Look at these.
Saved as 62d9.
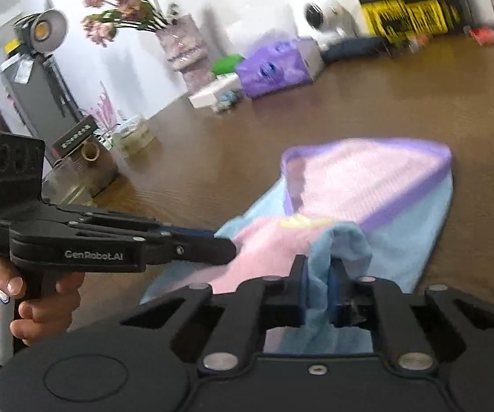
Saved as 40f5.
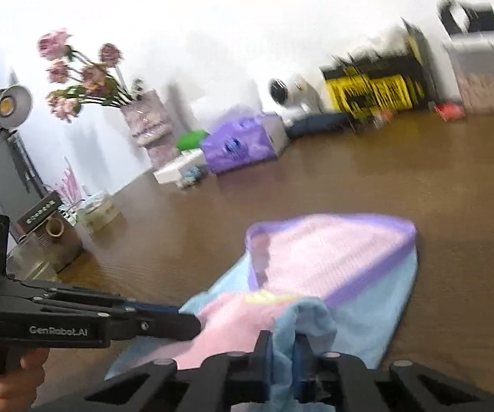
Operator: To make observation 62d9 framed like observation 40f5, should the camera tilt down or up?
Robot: up
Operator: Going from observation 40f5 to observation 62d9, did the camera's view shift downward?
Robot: yes
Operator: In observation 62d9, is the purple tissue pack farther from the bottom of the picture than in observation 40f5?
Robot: yes
